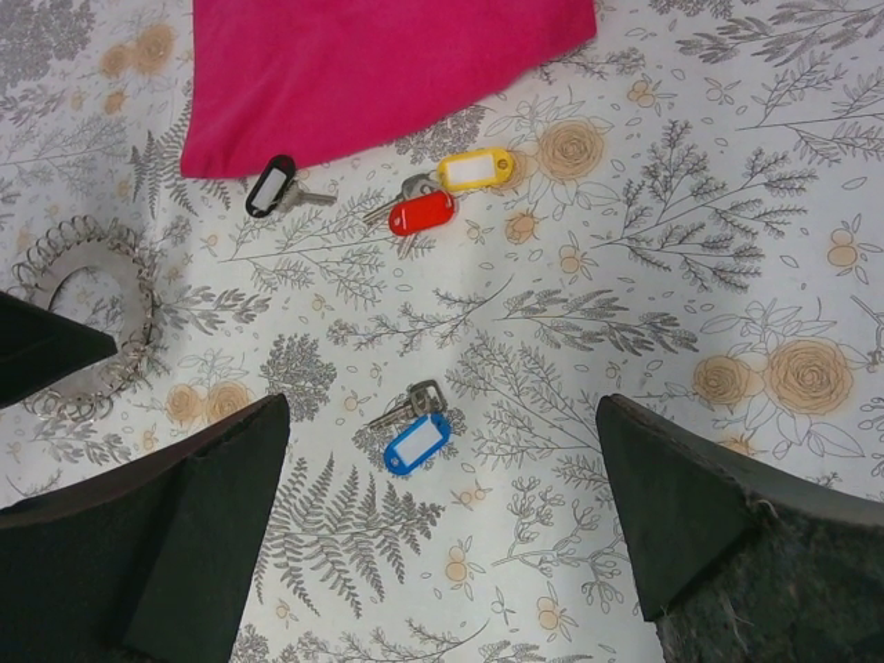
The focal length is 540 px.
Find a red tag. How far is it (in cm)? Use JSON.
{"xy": [431, 210], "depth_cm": 33.9}
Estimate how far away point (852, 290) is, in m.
0.27
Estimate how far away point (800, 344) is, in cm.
27.8
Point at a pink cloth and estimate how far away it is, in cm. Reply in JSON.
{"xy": [318, 82], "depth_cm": 37.4}
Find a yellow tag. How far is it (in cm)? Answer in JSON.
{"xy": [477, 169], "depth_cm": 33.8}
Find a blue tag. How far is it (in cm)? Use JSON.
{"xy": [428, 434], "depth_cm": 33.1}
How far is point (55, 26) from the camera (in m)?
0.49
